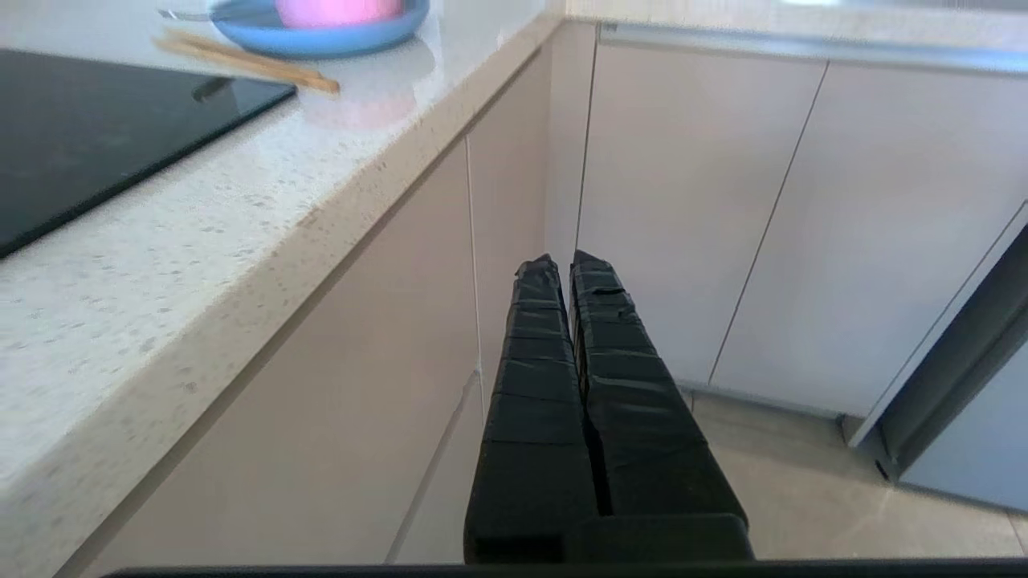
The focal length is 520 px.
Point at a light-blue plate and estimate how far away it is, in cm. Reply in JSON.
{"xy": [251, 25], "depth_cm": 44.4}
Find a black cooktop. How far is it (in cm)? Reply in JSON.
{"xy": [101, 119], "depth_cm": 31.0}
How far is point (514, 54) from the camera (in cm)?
52.0
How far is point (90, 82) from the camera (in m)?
0.36
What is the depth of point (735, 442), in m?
1.06
